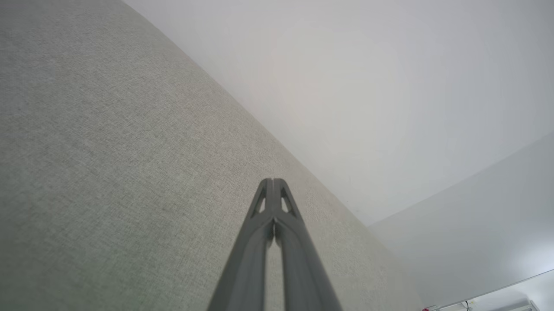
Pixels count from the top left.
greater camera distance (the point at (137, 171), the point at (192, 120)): The point at (192, 120).
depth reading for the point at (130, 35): 0.309 m.
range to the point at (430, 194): 0.732 m.
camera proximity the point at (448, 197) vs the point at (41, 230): The point at (41, 230).
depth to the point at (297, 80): 0.581 m.
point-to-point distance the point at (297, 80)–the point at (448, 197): 0.682 m.
